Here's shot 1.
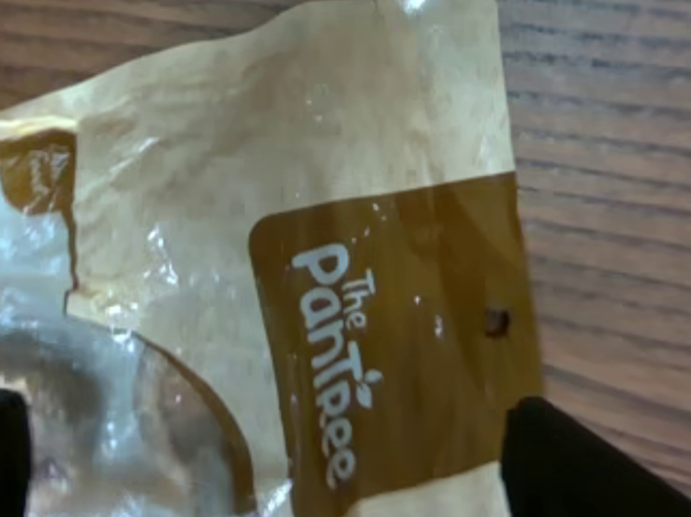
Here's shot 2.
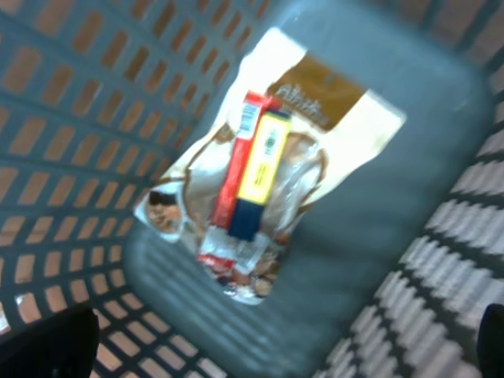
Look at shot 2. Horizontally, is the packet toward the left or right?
right

